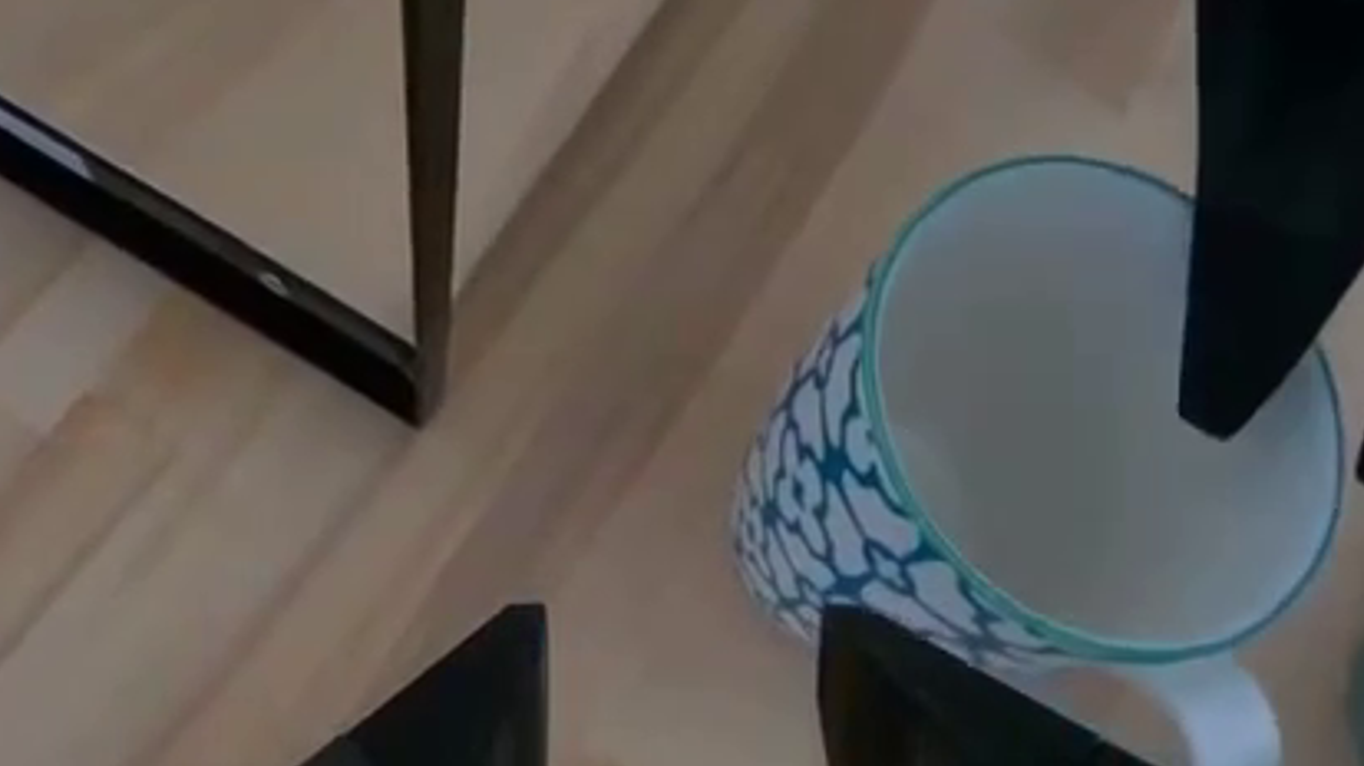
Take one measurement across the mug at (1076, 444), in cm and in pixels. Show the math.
True span ≈ 8.6 cm
Opposite edges: (818, 346), (1330, 541)
Span in pixels = √((1330 - 818)² + (541 - 346)²) = 548 px
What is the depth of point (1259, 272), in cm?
16.2
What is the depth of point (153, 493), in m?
0.244
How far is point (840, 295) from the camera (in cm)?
29.0
